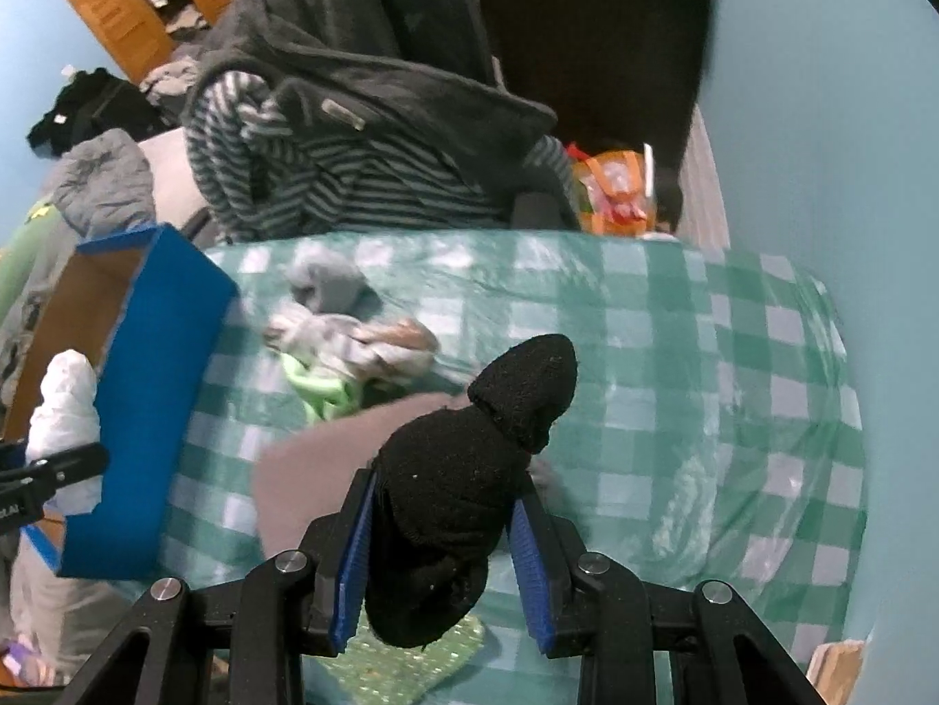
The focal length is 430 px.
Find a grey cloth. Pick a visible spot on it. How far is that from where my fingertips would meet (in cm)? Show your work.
Where the fingertips would meet: pixel (445, 494), depth ≈ 12.9 cm
Grey cloth: pixel (323, 278), depth ≈ 30.3 cm
Forward = object depth - fingertip depth = 30.3 - 12.9 = 17.4 cm
Right of the fingertips ≈ -9.0 cm
Down from the fingertips ≈ -11.1 cm
Distance = sqrt(forward^2 + right^2 + down^2) = sqrt(17.4^2 + (-9.0)^2 + (-11.1)^2) = 22.5 cm
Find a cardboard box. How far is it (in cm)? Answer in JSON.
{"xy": [140, 302], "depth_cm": 27.5}
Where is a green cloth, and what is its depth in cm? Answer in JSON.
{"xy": [705, 448], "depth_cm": 23.9}
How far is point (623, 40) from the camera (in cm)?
62.7
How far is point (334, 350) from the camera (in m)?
0.27
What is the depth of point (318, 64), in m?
0.40
